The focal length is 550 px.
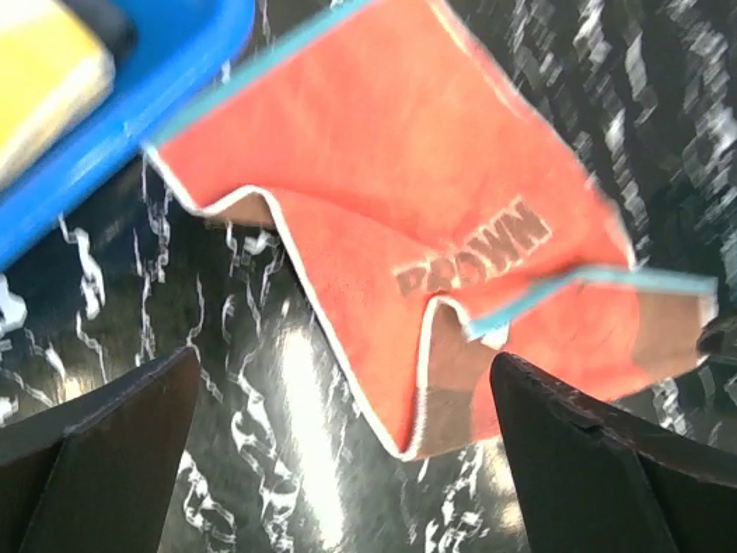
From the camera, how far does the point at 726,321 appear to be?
0.328 m

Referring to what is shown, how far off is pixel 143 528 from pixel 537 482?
8.2cm

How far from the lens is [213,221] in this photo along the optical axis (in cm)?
36.4

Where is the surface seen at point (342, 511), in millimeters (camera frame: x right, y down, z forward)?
(-18, 164, 375)

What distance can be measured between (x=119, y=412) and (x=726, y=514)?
92 millimetres

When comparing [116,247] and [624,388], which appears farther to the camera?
[624,388]

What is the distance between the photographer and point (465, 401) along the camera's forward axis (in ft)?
1.319

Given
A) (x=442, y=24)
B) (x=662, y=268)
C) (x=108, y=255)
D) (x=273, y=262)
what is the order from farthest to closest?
(x=662, y=268), (x=442, y=24), (x=273, y=262), (x=108, y=255)

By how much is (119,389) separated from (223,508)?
0.923 feet

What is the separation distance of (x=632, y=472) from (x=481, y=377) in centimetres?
33.9

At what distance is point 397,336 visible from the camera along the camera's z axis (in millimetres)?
391

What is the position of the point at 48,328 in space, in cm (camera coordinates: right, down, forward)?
(-19.7, 3.2, 32.6)

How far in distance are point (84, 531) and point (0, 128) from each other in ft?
0.931

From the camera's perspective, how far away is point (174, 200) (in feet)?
1.172

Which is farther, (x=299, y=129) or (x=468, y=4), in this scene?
(x=468, y=4)

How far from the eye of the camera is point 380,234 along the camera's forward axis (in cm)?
38.4

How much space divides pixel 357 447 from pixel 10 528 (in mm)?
331

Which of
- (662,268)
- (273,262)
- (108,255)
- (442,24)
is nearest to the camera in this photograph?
(108,255)

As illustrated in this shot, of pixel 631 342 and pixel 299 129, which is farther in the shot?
pixel 631 342

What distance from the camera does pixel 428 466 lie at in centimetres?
39.8

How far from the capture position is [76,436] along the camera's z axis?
3.22 inches

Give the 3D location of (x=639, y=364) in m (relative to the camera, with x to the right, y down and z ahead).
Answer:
(0.222, 0.073, 0.451)

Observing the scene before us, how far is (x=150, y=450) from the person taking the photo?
0.368 ft
